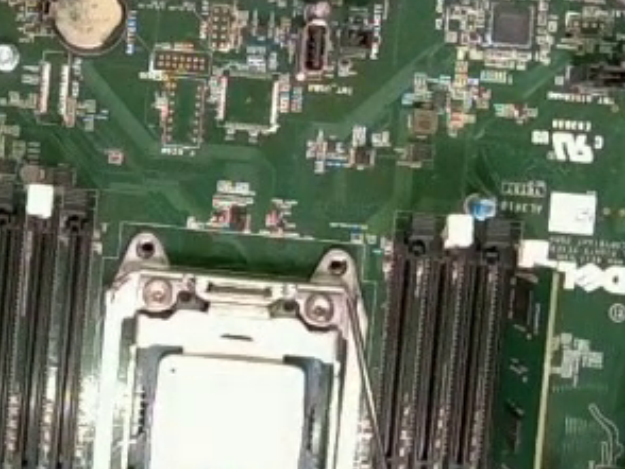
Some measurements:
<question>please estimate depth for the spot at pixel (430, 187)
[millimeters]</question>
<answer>253 millimeters.</answer>
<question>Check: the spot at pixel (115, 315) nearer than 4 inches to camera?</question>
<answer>No.</answer>
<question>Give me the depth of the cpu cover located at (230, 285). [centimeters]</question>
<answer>It's roughly 24.2 centimeters from the lens.</answer>
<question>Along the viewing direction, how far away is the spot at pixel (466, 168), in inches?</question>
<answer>10.0 inches.</answer>
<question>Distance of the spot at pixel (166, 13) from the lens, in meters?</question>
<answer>It's about 0.239 meters away.</answer>
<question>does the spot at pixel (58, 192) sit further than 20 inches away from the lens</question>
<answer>No.</answer>
